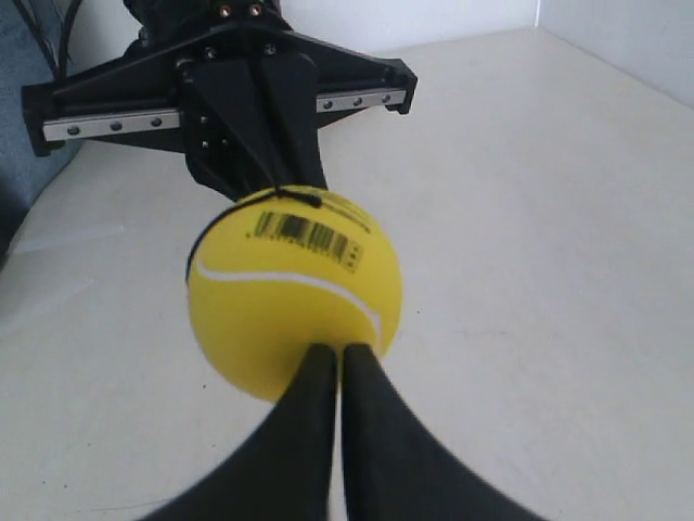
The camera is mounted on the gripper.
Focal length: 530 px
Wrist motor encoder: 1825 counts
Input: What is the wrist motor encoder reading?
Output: 1825 counts
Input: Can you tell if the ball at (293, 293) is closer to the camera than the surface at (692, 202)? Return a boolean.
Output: True
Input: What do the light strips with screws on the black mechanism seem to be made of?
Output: They seem to be made of metal.
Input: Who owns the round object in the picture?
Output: I can't tell who owns it from the photo.
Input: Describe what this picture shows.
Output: A yellow ball with a white curved line and a dark barcode-like mark is beside a black robot gripper, above a pale flat surface, with dark blurry gripper fingers at the bottom edge.
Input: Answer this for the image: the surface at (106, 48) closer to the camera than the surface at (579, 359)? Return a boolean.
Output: False
